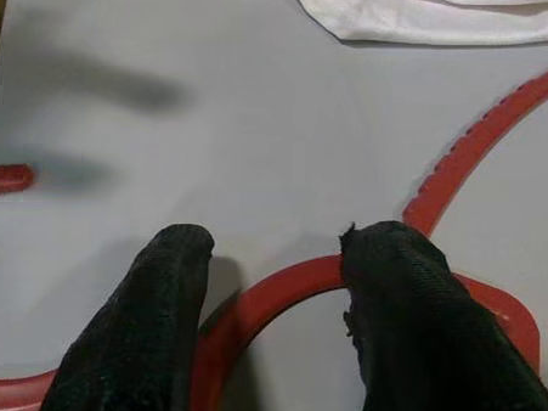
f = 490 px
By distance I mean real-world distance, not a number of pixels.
If I drew a straight line from the spot at (385, 114) to the spot at (524, 58), how long would it be? Round it.
~7 cm
camera to the spot at (248, 310) distance pls
Round it.
About 10 cm.
Depth to the spot at (524, 58), please. Round it.
About 18 cm from the camera.
